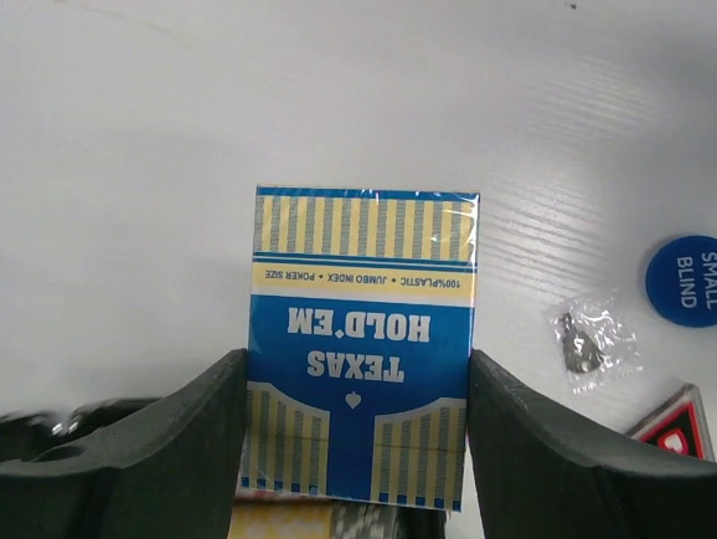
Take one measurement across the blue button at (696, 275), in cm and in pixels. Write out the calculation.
Actual span ≈ 4.8 cm
Edge pixels: (696, 236), (696, 327)
Span in the image = 327 - 236 = 91 px
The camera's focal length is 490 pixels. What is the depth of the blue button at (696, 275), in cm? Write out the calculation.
Depth = focal length · actual span / span in the image = 490 · 4.8 / 91 = 25.8 cm
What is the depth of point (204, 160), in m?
0.299
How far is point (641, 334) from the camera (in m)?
0.257
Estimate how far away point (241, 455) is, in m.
0.132
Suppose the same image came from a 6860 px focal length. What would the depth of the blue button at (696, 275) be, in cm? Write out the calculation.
Depth = focal length · actual span / span in the image = 6860 · 4.8 / 91 = 361.8 cm
